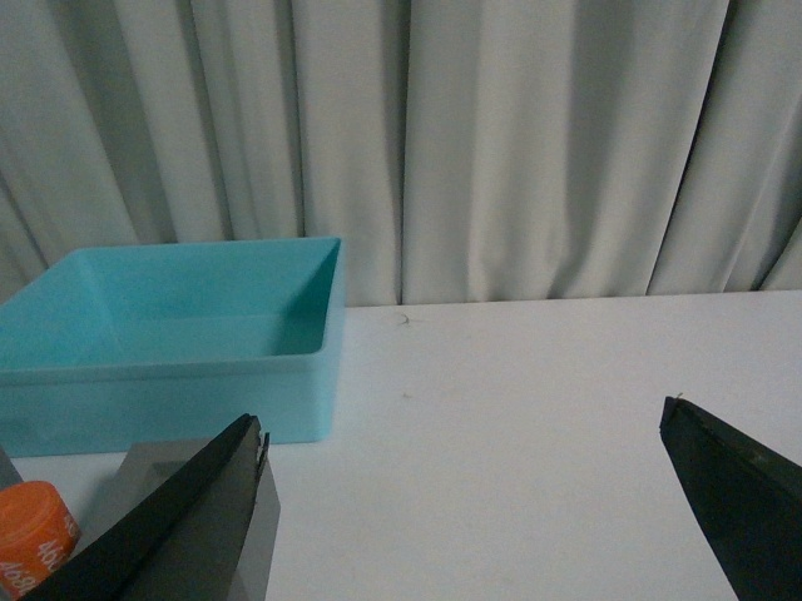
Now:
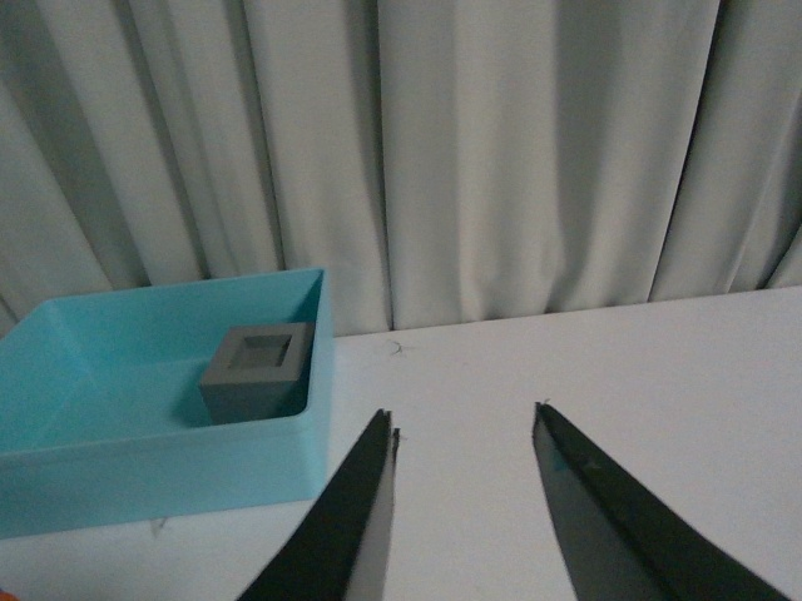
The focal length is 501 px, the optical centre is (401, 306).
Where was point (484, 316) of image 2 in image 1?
[489, 297]
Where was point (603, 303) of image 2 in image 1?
[603, 293]
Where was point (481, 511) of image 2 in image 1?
[475, 463]
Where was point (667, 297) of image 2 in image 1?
[664, 291]
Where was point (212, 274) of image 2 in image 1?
[236, 239]
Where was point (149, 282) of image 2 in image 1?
[176, 241]
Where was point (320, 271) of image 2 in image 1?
[337, 239]
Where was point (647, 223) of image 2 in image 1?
[649, 216]
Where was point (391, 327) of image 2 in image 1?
[400, 301]
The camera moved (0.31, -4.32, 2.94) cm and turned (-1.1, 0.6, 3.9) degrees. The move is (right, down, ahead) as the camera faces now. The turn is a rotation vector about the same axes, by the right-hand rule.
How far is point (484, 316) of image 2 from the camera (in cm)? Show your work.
Same point in image 1: (489, 297)
Lens distortion: small
Without the rotation = (489, 297) rotated by (1.1, -0.6, -3.9) degrees = (483, 282)
Disparity in y = 282 - 316 = -34 px
Pixels from centre = 282 - 306 = -24 px
Depth = (focal length × move down - pixels from centre × move ahead) / disparity = (501 × (-4.32) - (-24) × 2.94) / (-34) = (-2164.32 - (-70.56)) / (-34) = -2093.76 / (-34) = 61.6 cm
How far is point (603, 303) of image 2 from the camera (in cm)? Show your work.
Same point in image 1: (603, 293)
Lens distortion: small
Without the rotation = (603, 293) rotated by (1.1, -0.6, -3.9) degrees = (595, 270)
Disparity in y = 270 - 303 = -33 px
Pixels from centre = 270 - 306 = -36 px
Depth = (focal length × move down - pixels from centre × move ahead) / disparity = (501 × (-4.32) - (-36) × 2.94) / (-33) = (-2164.32 - (-105.84)) / (-33) = -2058.48 / (-33) = 62.4 cm
